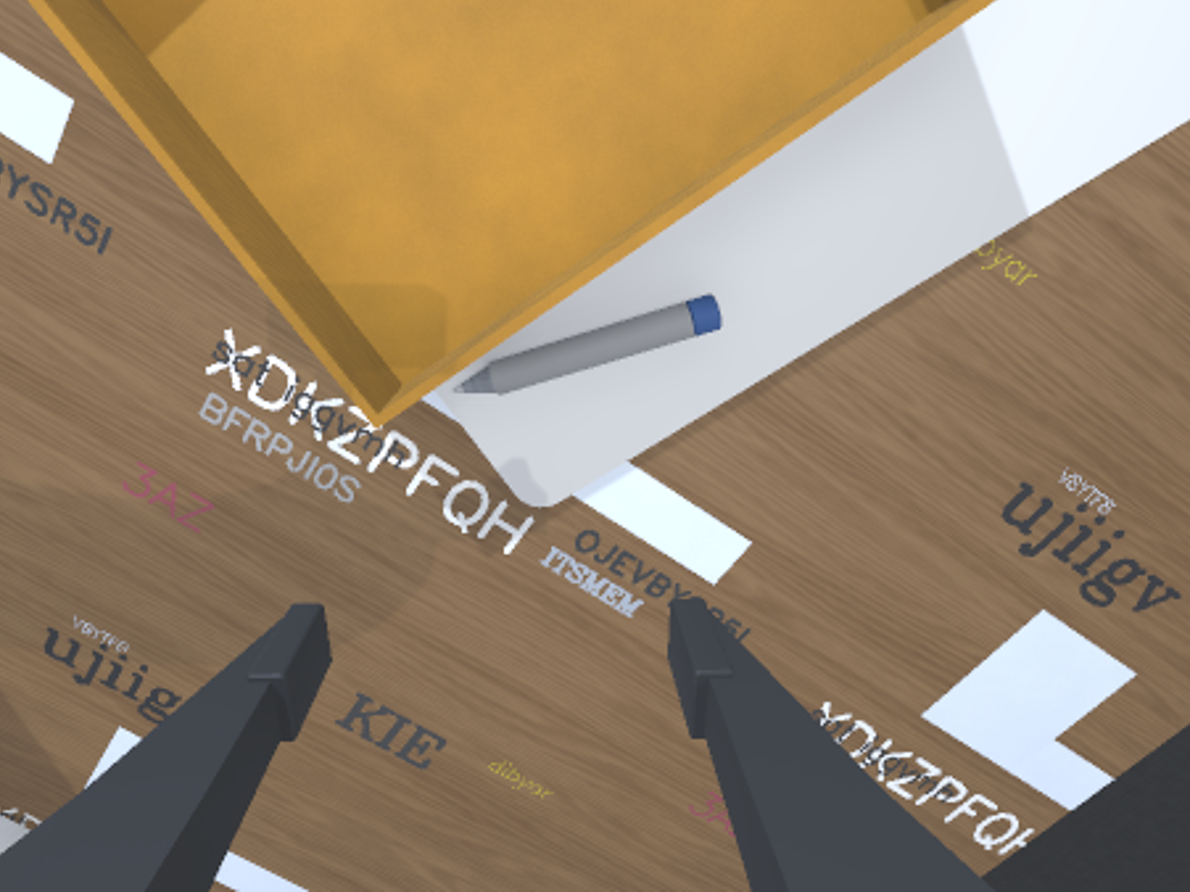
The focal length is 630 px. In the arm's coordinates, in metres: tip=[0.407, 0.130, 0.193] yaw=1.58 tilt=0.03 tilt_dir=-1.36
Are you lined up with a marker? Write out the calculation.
Marker: pixel (597, 347)
Spot straight below the gripper: (532, 399)
Gap right in the picture: about 0.026 m
Gap up in the picture: about 0.025 m
Picture right, in the arm's axes = (cos(yaw), sin(yaw)) = (cos(1.58), sin(1.58)) = (-0.009, 1.000)
Picture up, in the arm's axes = (-sin(yaw), cos(yaw)) = (-1.000, -0.009)
Move = gap right * picture right + gap up * picture up = 0.026 * (-0.009, 1.000) + 0.025 * (-1.000, -0.009) = (-0.025, 0.026) m
Goal = tip + move = (0.407, 0.130) + (-0.025, 0.026) = (0.382, 0.156) m
Distance to move = sqrt((-0.025)^2 + 0.026^2) = 0.036 m
Lined up (within 0.02 m)? 0.036 >= 0.02, so no
